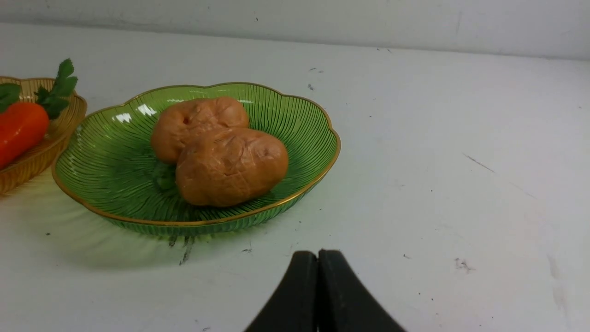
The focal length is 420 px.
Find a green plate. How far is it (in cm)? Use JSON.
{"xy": [109, 173], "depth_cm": 38.8}
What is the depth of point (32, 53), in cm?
66.9
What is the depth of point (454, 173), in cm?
41.5
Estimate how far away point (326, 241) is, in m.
0.333
